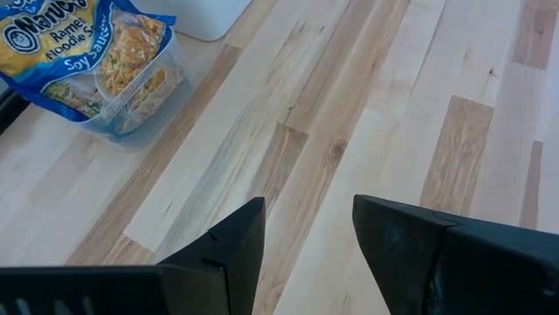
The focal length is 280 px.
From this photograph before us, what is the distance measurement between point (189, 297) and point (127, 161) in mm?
317

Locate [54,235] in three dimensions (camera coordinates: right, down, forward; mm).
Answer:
(-236, 78, 290)

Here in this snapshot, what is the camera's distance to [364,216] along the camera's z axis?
9.2 cm

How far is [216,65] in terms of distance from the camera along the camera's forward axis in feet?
1.197

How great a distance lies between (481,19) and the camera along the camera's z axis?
0.369 metres

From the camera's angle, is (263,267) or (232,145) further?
(232,145)

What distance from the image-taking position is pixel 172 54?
0.967 ft

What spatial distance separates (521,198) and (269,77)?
299mm

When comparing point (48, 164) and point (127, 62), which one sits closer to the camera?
point (127, 62)

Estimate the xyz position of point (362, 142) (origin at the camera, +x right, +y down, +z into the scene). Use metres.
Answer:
(0.088, -0.020, 0.312)

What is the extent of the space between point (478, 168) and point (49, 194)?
0.462 metres

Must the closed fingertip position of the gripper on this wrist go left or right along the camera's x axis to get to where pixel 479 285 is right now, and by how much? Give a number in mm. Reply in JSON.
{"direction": "right", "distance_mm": 21}

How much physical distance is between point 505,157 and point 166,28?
0.375m

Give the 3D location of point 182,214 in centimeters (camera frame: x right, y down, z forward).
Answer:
(-10.3, 5.6, 29.2)

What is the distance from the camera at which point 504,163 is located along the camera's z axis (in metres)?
0.293

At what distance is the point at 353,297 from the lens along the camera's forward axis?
9.97 inches

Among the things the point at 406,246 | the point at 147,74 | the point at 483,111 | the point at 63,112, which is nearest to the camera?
the point at 406,246

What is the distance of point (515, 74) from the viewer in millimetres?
334

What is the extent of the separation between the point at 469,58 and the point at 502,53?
0.135 feet

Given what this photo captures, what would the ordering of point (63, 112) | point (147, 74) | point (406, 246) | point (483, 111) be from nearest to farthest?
point (406, 246) → point (63, 112) → point (147, 74) → point (483, 111)

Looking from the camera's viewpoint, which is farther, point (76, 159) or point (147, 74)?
point (76, 159)

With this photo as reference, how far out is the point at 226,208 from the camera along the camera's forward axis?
0.956 feet

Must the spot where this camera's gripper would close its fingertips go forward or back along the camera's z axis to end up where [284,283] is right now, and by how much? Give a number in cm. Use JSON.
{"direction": "forward", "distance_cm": 15.1}

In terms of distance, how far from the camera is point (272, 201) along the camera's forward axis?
292 mm

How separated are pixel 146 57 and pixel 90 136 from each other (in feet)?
0.450

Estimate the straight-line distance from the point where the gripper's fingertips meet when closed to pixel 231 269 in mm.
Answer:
49

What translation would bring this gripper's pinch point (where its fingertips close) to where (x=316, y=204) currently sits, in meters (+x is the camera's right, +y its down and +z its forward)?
(0.025, 0.026, 0.179)
